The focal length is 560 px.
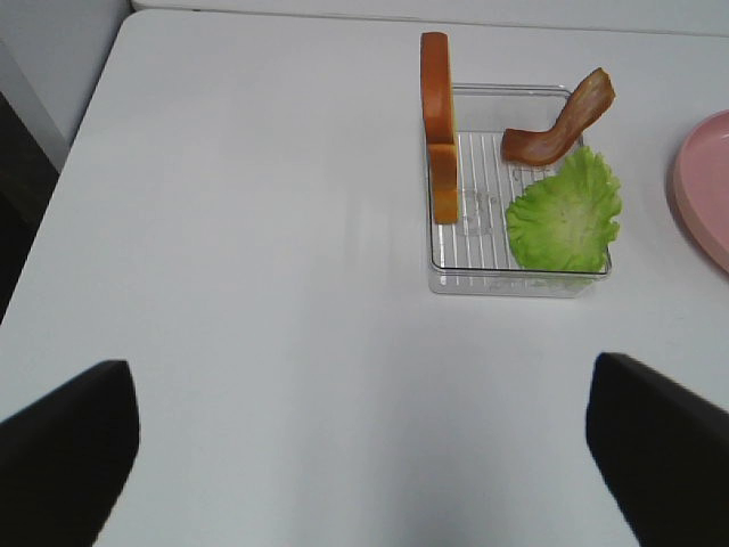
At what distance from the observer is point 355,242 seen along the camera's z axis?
0.473m

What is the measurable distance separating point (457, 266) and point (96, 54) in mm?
413

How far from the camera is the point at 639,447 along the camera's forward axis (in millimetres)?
103

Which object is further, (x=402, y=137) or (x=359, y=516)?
(x=402, y=137)

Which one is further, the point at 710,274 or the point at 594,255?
the point at 710,274

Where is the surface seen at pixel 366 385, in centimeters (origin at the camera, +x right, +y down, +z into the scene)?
(0.3, 10.0, 40.9)

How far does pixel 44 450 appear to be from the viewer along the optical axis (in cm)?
8.8

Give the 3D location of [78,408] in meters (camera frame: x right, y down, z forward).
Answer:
(-0.048, 0.027, 0.097)

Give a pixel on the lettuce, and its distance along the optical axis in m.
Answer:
[566, 212], 0.473 m

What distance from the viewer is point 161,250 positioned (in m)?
0.463

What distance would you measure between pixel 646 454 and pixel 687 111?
56.7cm

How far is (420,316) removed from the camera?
44.0cm

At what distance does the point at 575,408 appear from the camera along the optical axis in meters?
0.406

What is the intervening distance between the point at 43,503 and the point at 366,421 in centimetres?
32.3

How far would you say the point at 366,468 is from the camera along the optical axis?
1.248ft

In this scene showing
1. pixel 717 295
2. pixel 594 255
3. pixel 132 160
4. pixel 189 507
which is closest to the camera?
pixel 189 507

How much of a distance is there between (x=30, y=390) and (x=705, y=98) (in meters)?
0.658

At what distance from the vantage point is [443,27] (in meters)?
0.623
